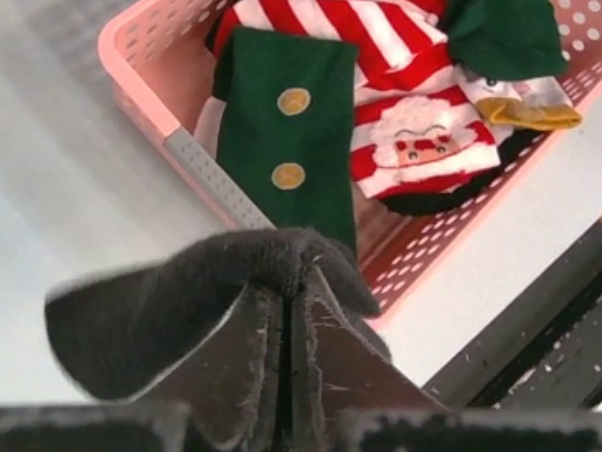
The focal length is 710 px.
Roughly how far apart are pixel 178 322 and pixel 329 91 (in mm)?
257

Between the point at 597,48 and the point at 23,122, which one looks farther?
the point at 597,48

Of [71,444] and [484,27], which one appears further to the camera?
[484,27]

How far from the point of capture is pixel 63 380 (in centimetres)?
39.4

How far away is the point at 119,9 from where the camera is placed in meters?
0.450

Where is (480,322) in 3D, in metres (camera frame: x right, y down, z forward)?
(0.120, 0.064, 0.474)

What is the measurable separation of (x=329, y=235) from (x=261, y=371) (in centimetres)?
31.7

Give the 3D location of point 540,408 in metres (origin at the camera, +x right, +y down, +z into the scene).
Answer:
(0.157, 0.119, 0.469)

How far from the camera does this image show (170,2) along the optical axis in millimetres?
382

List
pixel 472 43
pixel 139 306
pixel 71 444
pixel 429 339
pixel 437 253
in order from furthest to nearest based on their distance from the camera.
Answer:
pixel 429 339
pixel 472 43
pixel 437 253
pixel 139 306
pixel 71 444

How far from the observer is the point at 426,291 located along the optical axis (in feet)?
1.536

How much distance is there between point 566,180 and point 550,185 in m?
0.015

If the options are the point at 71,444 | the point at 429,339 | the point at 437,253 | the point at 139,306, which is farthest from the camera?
the point at 429,339

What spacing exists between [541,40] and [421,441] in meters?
0.438

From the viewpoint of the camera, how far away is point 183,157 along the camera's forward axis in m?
0.352

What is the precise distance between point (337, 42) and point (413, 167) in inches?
3.22

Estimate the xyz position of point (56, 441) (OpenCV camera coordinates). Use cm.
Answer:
(-1.2, 1.0, 3.4)

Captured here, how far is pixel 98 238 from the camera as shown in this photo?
1.363 ft

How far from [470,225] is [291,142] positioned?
0.359 feet

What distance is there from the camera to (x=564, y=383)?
0.478 m

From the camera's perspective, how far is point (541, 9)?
1.422 feet

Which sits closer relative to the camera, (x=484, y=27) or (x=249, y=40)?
(x=249, y=40)

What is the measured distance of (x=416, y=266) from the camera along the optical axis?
391 mm
